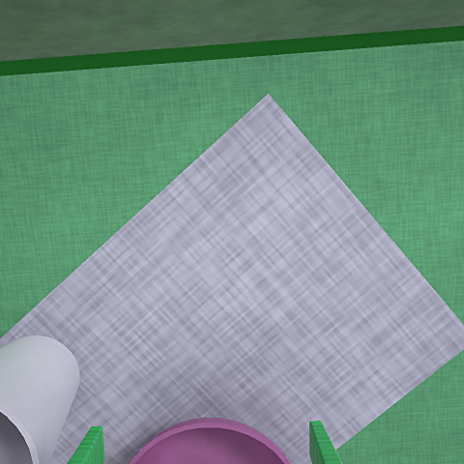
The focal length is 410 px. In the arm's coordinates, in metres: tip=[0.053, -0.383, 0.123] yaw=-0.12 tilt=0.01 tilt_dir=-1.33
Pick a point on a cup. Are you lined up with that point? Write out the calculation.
Cup: pixel (11, 386)
Going straight down, the gripper lands at: (215, 313)
Gap right in the picture ≈ -0.098 m
Gap up in the picture ≈ -0.008 m
Picture right, in the arm's axes = (cos(yaw), sin(yaw)) = (cos(-0.12), sin(-0.12)) = (0.993, -0.120)
Picture up, in the arm's axes = (-sin(yaw), cos(yaw)) = (0.120, 0.993)
Move = gap right × picture right + gap up × picture up = -0.098 × (0.993, -0.120) + (-0.008) × (0.120, 0.993) = (-0.098, 0.004) m
Goal = tip + move = (0.053, -0.383) + (-0.098, 0.004) = (-0.045, -0.379) m
Distance to move = √((-0.098)² + 0.004²) = 0.098 m
Lined up (within 0.02 m)? 0.098 ≥ 0.02, so no
